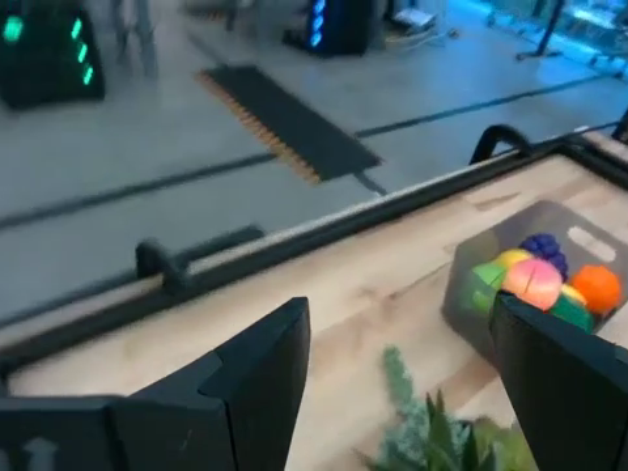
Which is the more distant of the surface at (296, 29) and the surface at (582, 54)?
I think the surface at (582, 54).
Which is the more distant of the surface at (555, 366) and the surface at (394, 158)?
I think the surface at (394, 158).
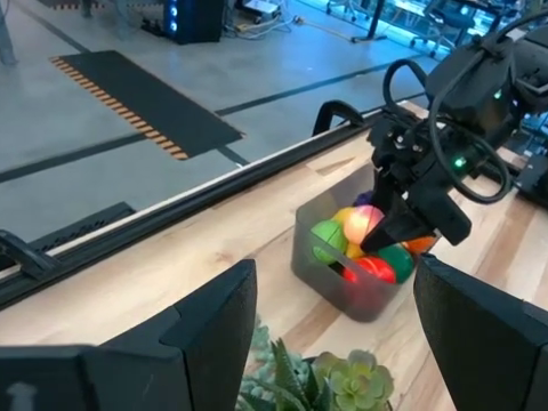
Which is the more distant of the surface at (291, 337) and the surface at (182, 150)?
I think the surface at (182, 150).
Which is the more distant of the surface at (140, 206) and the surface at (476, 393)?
I think the surface at (140, 206).
